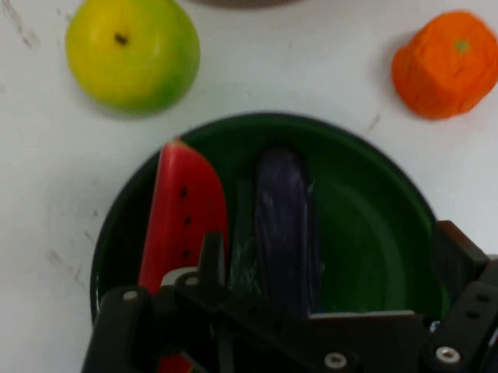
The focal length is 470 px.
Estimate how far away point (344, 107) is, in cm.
31.8
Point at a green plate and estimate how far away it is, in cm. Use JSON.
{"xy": [374, 147], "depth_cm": 28.7}
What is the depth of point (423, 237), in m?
0.28
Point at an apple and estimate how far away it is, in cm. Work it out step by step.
Location: (131, 51)
Opposite edges: (67, 57), (199, 57)
Size in pixels = 199 - 67 = 132 px
True size ≈ 8.1 cm
Depth = focal length × true size / size in pixels = 470 × 8.1 / 132 = 28.8 cm
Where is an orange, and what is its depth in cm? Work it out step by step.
Location: (443, 61)
Opposite edges: (416, 33), (479, 101)
Size in pixels = √((479 - 416)² + (101 - 33)²) = 93 px
True size ≈ 5.4 cm
Depth = focal length × true size / size in pixels = 470 × 5.4 / 93 = 27.3 cm
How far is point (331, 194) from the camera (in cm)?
30.9
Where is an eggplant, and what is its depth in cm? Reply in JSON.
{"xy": [284, 218], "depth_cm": 28.0}
